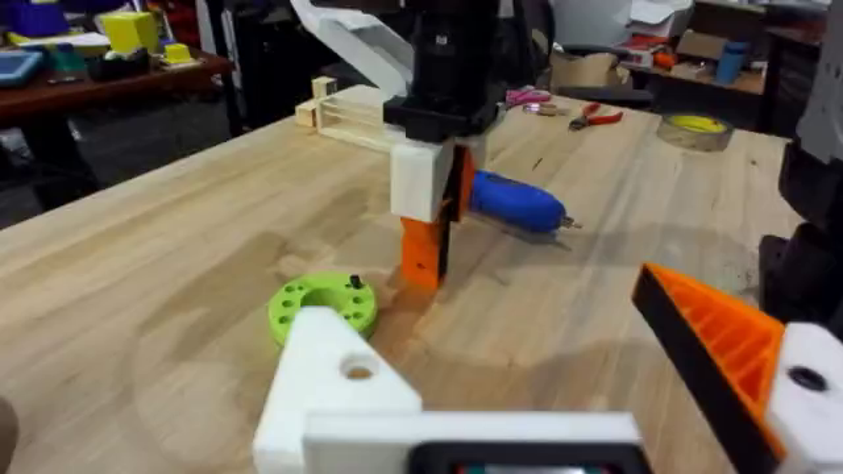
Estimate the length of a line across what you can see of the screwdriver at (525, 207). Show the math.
True size ≈ 4.5 cm
Endpoints: (519, 226), (532, 186)
Apparent size = sqrt((532 - 519)^2 + (226 - 186)^2) = 42 px
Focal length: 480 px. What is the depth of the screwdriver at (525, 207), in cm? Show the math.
Depth = focal length * true size / apparent size = 480 * 4.5 / 42 = 51.4 cm
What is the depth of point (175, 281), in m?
0.44
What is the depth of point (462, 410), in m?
0.34
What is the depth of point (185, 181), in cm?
61.0
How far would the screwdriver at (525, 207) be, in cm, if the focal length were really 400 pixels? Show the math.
Depth = focal length * true size / apparent size = 400 * 4.5 / 42 = 42.9 cm
